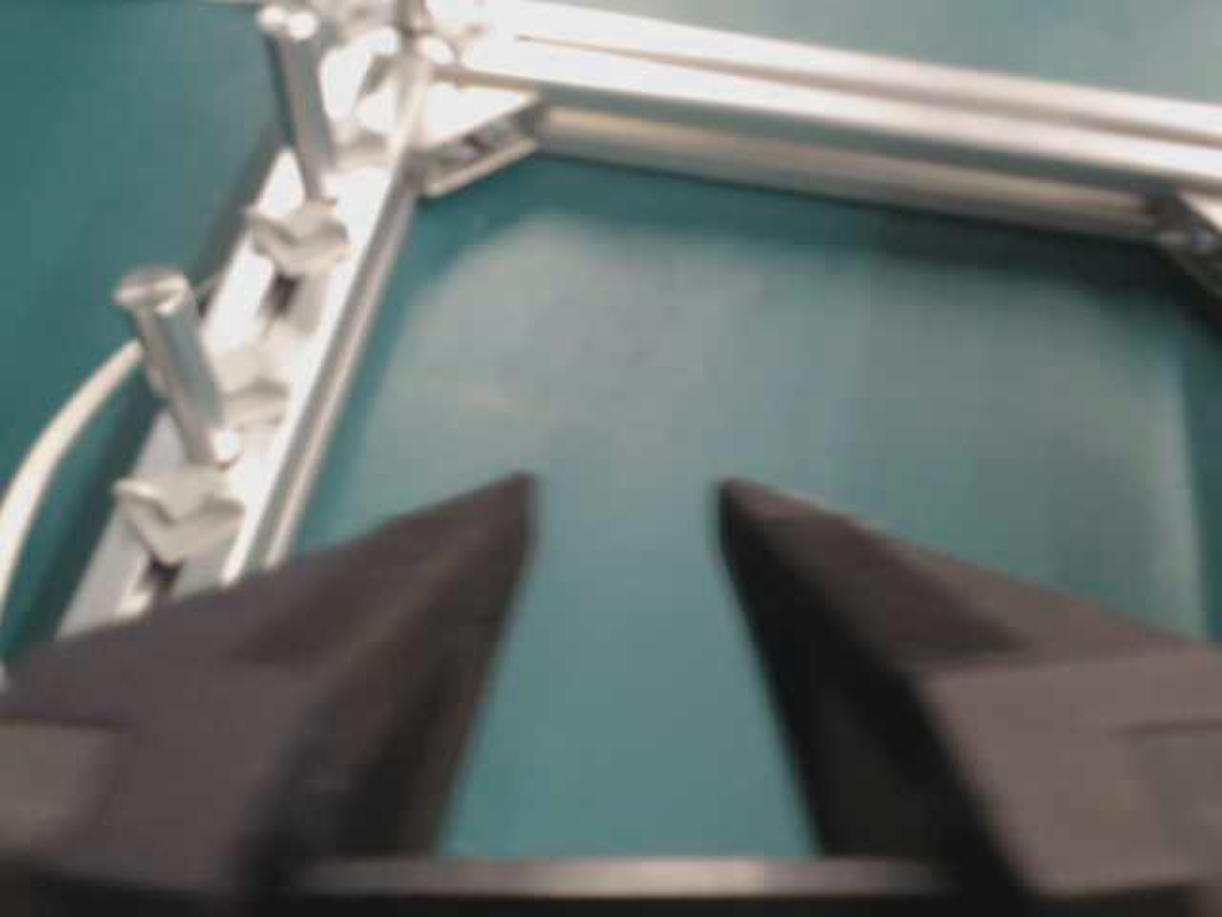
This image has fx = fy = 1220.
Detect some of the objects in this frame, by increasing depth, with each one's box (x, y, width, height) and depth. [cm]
1. silver metal peg: [115, 267, 126, 199]; 21.4 cm
2. silver metal peg: [258, 4, 78, 197]; 26.3 cm

